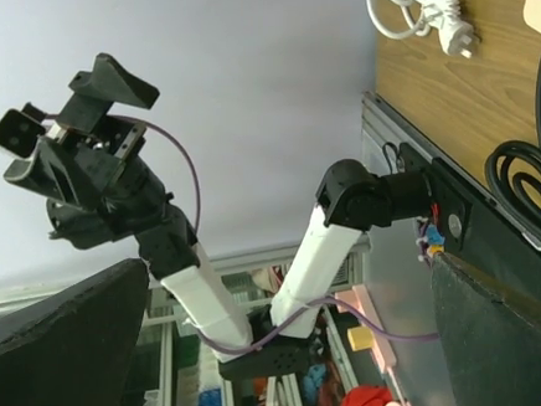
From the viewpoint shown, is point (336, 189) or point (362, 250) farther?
point (362, 250)

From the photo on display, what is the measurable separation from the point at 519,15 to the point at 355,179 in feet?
0.818

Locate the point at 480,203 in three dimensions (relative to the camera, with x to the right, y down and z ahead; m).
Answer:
(0.223, 0.000, 0.505)

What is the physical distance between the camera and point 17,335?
0.090m

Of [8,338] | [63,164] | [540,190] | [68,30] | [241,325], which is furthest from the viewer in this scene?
[68,30]

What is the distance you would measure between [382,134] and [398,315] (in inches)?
12.77

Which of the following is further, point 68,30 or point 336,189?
point 68,30

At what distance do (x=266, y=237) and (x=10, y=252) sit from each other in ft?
1.553

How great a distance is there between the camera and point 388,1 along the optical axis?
691mm

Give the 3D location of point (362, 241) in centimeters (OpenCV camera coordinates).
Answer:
(18.9, 7.8, 99.3)

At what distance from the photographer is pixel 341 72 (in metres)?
0.832

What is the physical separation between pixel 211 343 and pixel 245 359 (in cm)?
5.3

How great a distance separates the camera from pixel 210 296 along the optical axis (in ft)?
2.089

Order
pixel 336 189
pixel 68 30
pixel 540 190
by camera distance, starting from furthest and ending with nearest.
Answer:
pixel 68 30 > pixel 336 189 > pixel 540 190

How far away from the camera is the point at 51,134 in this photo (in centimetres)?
50.4

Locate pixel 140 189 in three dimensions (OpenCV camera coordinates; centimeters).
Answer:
(-14.0, -1.5, 54.2)

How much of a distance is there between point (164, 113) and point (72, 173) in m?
0.399

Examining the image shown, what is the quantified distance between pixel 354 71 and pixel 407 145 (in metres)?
0.219

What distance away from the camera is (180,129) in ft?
2.798

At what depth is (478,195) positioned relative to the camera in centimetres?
51.6

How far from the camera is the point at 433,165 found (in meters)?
0.602

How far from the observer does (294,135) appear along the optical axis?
884 mm

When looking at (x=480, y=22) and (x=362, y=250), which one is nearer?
(x=480, y=22)
